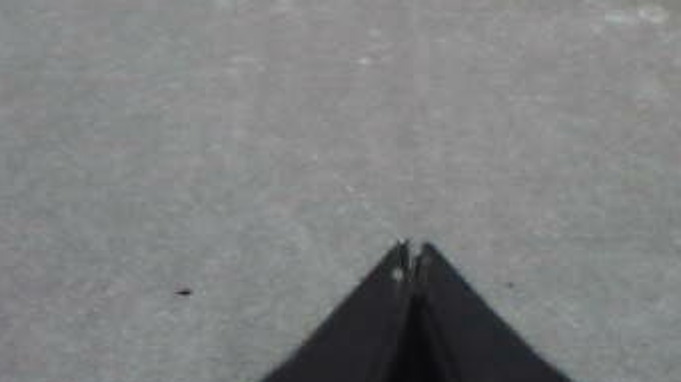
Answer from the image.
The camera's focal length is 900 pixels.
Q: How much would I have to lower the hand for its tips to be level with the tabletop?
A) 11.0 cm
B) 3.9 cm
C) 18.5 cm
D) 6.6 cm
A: A)
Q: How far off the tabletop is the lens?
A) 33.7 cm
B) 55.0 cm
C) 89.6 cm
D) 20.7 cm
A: D)
